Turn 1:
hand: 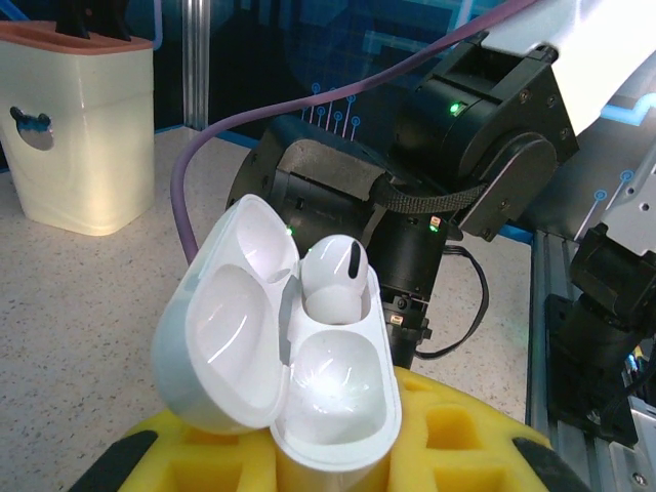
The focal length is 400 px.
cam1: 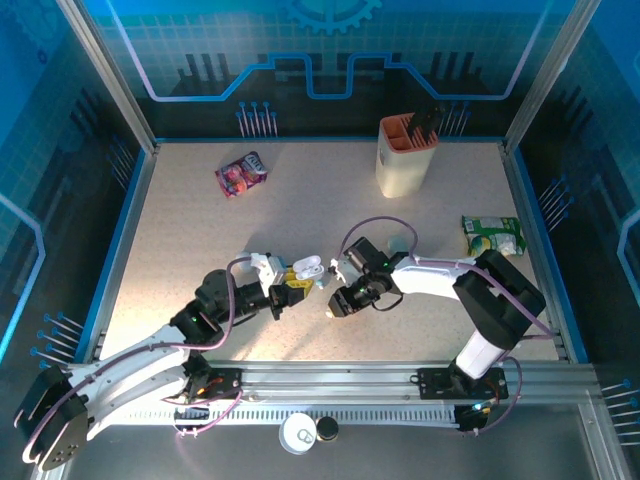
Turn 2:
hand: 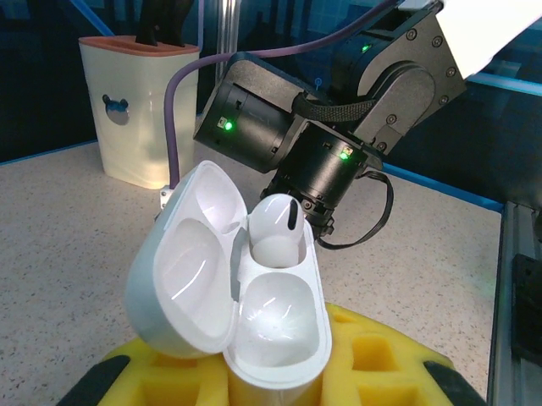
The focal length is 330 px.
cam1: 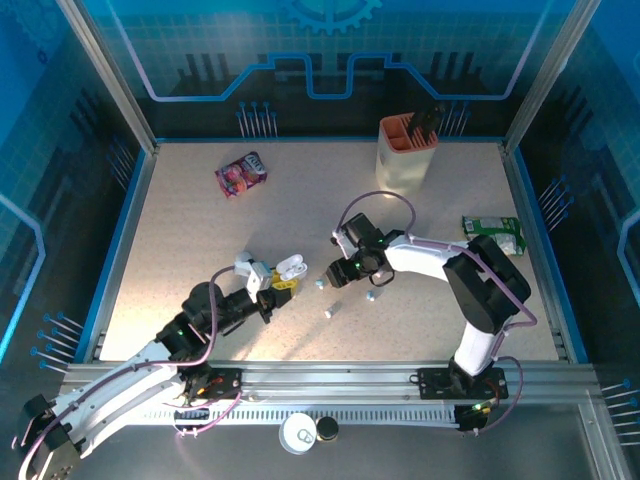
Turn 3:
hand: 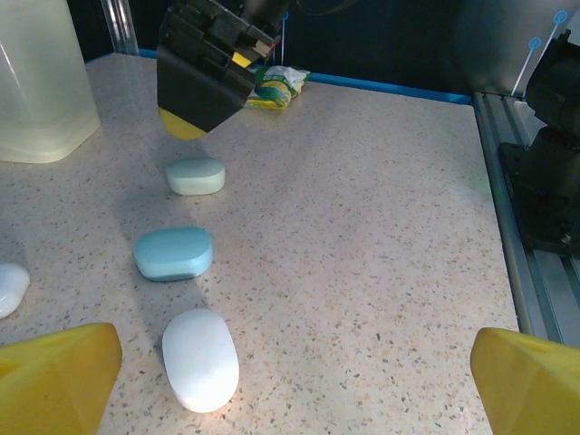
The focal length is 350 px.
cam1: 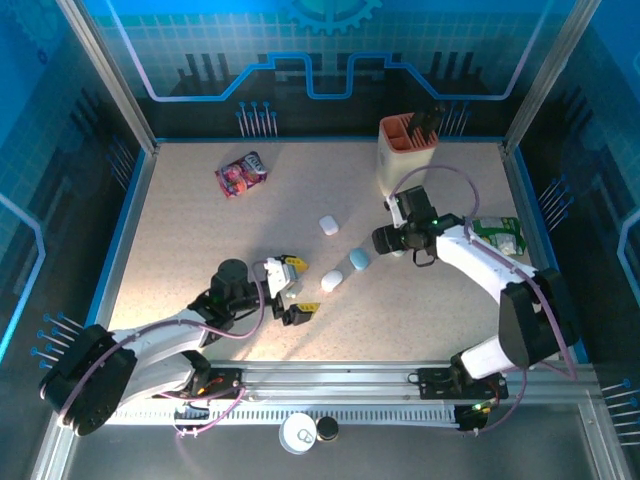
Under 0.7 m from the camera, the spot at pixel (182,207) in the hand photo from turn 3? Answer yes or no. Yes
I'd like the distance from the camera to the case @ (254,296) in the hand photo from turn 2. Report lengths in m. 0.073 m
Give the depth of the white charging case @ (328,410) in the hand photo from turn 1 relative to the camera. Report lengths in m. 0.065 m
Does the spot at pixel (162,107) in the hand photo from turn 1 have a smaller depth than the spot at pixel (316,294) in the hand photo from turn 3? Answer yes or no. No
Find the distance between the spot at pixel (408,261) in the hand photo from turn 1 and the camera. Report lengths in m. 0.213 m
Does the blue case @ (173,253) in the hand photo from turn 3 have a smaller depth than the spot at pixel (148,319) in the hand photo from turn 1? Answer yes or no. Yes
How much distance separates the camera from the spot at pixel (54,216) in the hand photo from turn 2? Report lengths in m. 0.430 m
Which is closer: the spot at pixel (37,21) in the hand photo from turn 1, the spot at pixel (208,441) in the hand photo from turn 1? The spot at pixel (208,441) in the hand photo from turn 1
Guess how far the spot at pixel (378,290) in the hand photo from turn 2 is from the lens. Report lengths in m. 0.388 m
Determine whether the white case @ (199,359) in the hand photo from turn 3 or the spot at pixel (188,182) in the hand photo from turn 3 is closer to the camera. The white case @ (199,359) in the hand photo from turn 3
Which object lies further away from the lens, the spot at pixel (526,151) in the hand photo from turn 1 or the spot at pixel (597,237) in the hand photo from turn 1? The spot at pixel (597,237) in the hand photo from turn 1
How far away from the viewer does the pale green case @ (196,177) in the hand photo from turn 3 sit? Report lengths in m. 0.344 m
